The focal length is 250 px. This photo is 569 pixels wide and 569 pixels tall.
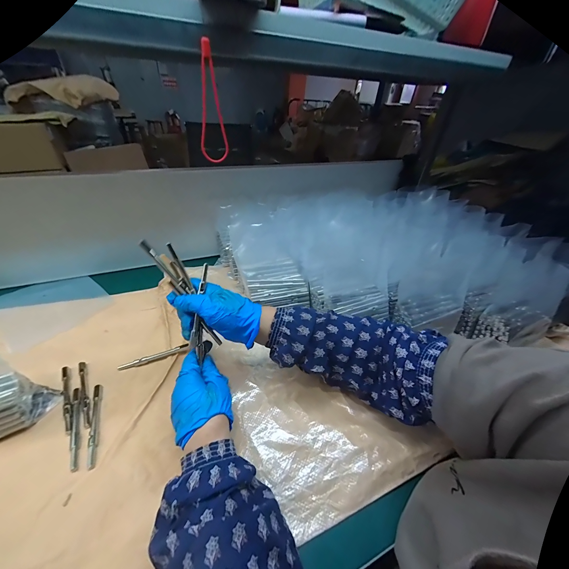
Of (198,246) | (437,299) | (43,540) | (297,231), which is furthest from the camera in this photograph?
(198,246)

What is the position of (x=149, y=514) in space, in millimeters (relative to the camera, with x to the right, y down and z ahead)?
(-144, 247, 265)

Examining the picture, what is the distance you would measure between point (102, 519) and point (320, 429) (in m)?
0.258

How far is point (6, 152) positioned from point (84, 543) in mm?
1833

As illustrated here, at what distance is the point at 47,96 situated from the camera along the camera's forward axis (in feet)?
4.714

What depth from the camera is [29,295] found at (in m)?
0.502

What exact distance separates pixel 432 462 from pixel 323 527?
15.9 centimetres

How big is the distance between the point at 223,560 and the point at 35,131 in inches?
75.30

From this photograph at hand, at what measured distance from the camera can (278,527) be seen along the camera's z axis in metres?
0.242

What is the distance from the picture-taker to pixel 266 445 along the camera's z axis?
320 mm

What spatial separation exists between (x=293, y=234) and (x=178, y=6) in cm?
37.3

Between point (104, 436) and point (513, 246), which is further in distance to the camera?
point (513, 246)

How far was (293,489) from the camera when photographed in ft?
0.952

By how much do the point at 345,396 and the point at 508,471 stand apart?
8.15 inches

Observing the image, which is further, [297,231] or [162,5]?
[297,231]

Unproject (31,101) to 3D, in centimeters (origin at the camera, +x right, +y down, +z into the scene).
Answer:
(-151.9, -110.1, 148.5)

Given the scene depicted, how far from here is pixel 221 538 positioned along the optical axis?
0.211 m

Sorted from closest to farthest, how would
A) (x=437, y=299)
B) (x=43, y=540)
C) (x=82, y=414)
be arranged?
(x=43, y=540), (x=82, y=414), (x=437, y=299)

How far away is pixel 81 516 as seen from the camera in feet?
0.864

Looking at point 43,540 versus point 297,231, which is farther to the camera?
point 297,231

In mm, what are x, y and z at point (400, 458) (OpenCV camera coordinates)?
(147, 219, 311)

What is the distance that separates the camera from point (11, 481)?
0.283 metres

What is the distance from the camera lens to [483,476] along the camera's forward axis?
0.212m
